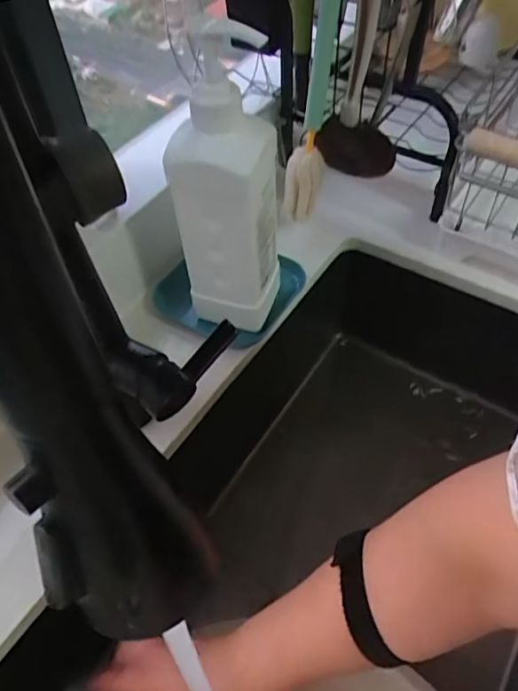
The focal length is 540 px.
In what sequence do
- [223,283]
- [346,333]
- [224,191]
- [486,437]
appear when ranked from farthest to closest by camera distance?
[346,333] → [486,437] → [223,283] → [224,191]

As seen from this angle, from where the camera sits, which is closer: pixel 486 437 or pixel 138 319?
pixel 138 319

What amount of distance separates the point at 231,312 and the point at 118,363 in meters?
0.161

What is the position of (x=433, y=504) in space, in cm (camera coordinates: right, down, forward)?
(10.8, 9.9, 33.2)

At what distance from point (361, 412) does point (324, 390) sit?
0.208ft

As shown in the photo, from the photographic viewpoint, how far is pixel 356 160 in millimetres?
575

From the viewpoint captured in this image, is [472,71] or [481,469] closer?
[481,469]

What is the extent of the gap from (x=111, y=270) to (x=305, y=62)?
29.0 centimetres

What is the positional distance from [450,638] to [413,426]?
42.5cm

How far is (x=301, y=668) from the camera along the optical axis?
38.1 cm

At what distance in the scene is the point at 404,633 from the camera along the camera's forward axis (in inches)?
13.48

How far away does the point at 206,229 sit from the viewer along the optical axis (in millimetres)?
473

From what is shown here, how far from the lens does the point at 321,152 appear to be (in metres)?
0.586

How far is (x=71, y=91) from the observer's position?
1.449 feet

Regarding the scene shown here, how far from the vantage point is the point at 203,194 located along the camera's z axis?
0.438m

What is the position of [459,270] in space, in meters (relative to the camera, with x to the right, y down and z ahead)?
(0.230, -0.086, 0.615)

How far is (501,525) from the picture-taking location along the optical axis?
0.301 m

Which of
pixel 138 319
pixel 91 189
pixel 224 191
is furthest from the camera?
pixel 138 319

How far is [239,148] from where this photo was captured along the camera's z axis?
0.421 m

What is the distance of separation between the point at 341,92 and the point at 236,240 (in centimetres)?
26.3

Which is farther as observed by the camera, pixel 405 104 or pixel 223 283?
pixel 405 104

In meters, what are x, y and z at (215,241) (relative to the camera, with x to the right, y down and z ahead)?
(-0.039, -0.094, 0.481)

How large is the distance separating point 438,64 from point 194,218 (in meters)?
0.535
